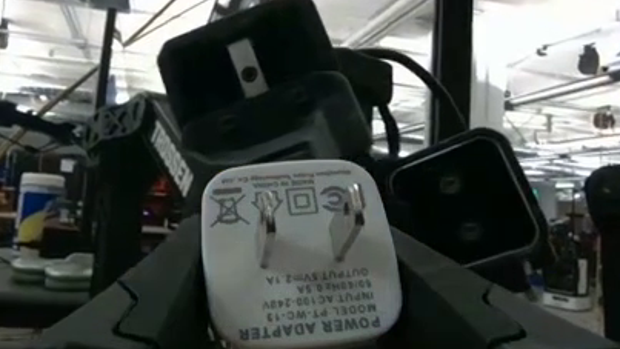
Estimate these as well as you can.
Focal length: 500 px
Depth order question: does the point at (462, 262) come after the point at (545, 100) going away from the camera?
A. Yes B. No
B
Depth order question: does the small power adapter at (300, 260) come after the point at (91, 132) going away from the camera?
A. No B. Yes
A
Depth order question: does the point at (205, 80) come after the point at (330, 319) going away from the camera?
A. No B. Yes
B
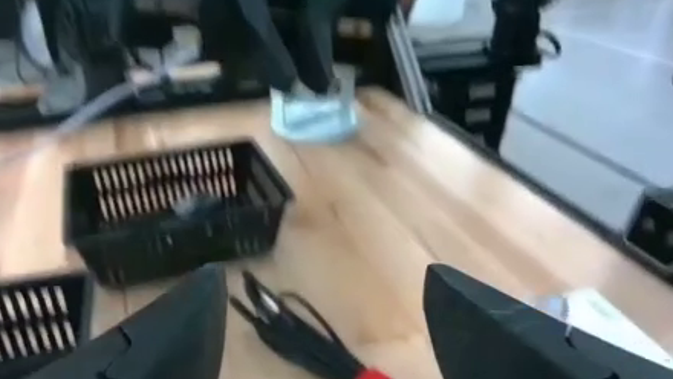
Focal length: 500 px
Depth order question: does the point at (528, 246) come after the point at (459, 139) going away from the camera?
A. No B. Yes
A
Depth order question: does the point at (26, 211) come after the point at (419, 57) going away from the camera?
A. Yes B. No
B
Depth order question: does the point at (438, 138) come after the point at (455, 119) going away from the camera?
A. Yes B. No
B
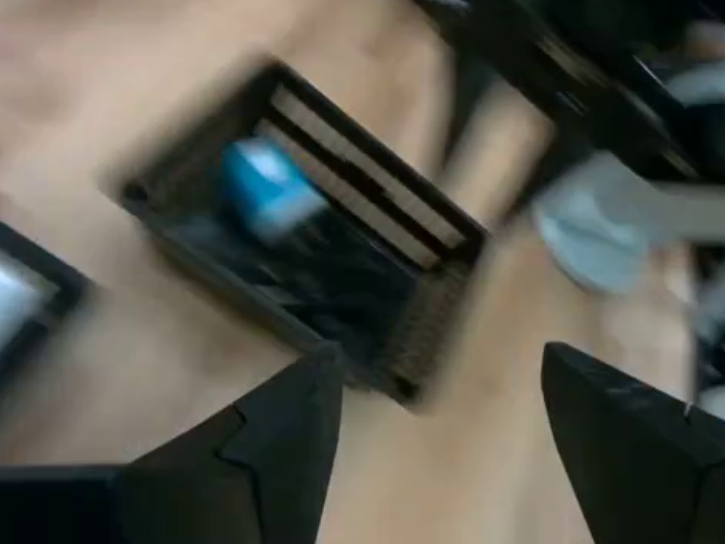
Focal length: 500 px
Depth order question: does the point at (199, 151) come after the point at (491, 457) going away from the camera?
A. No B. Yes
A
Depth order question: does the point at (474, 301) come after the small black basket at (319, 241) going away from the camera?
A. Yes B. No
A
Depth order question: does the point at (414, 185) come after the point at (620, 51) going away from the camera?
A. Yes B. No
A
